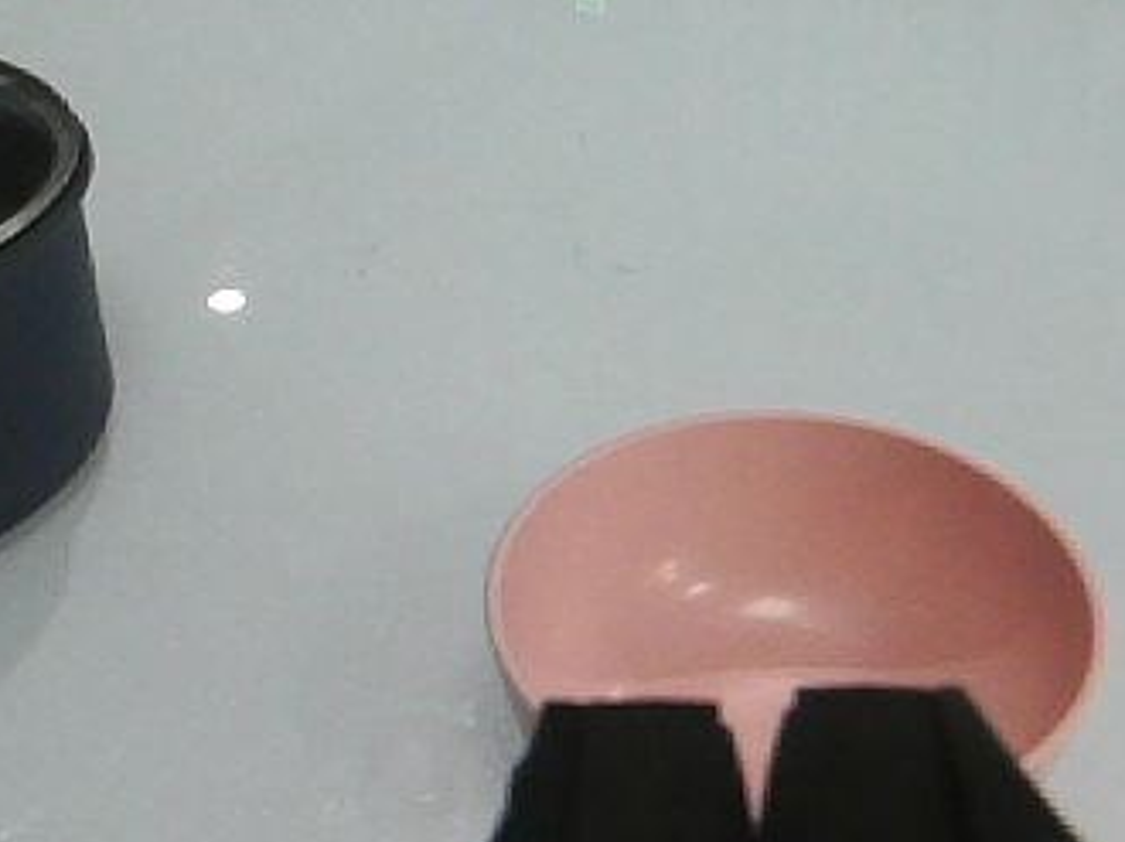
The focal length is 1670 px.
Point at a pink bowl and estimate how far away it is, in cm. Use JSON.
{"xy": [738, 560], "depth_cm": 41.3}
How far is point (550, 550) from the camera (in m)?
0.38
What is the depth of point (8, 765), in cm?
39.4
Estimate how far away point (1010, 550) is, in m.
0.39
